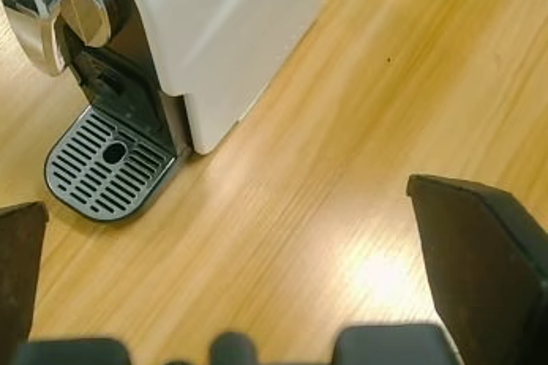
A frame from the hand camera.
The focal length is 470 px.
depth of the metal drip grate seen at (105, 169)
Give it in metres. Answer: 0.352
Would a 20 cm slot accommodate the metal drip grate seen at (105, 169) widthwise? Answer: yes
